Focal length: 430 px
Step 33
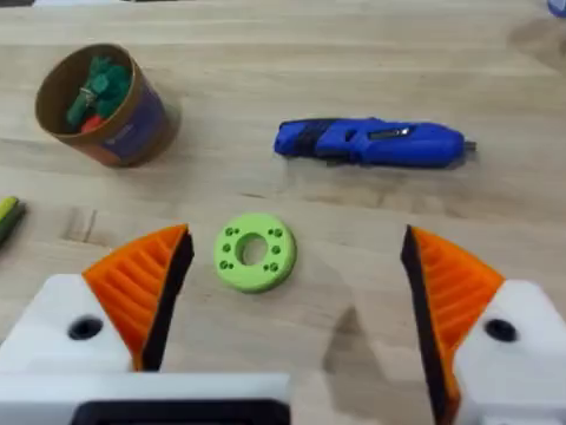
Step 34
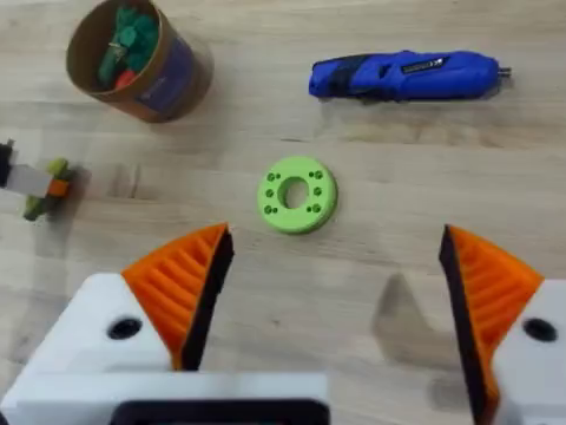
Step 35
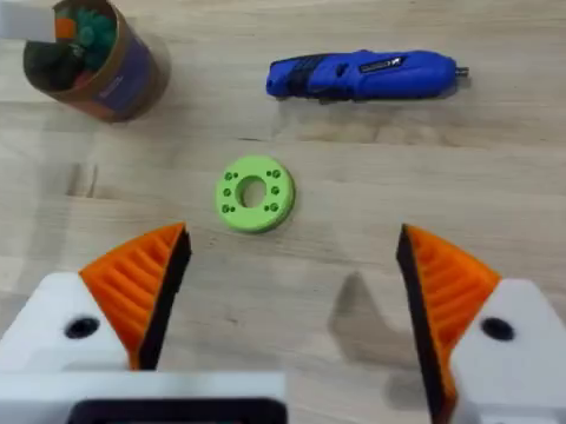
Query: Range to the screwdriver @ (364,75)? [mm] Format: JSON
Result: {"value_mm": 454}
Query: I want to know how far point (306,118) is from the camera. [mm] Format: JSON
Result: {"value_mm": 507}
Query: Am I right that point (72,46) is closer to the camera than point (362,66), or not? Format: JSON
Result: {"value": false}
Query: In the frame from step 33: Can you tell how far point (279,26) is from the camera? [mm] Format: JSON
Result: {"value_mm": 609}
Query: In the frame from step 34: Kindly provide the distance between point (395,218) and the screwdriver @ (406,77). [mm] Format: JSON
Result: {"value_mm": 149}
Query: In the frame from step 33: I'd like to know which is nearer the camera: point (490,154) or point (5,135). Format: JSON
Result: {"value": "point (490,154)"}
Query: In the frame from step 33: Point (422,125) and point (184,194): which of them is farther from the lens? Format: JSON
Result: {"value": "point (184,194)"}
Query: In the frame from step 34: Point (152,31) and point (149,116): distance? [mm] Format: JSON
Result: {"value_mm": 106}
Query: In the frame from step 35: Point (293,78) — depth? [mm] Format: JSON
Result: {"value_mm": 485}
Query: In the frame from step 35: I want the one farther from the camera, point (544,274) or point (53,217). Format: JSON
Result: {"value": "point (53,217)"}
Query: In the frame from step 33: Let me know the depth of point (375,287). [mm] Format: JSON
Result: {"value_mm": 441}
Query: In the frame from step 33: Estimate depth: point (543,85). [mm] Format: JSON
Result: {"value_mm": 474}
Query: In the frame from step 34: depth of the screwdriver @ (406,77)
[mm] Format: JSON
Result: {"value_mm": 444}
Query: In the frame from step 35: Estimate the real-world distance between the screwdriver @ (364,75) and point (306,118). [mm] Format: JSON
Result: {"value_mm": 87}
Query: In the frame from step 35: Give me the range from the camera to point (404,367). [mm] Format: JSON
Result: {"value_mm": 417}
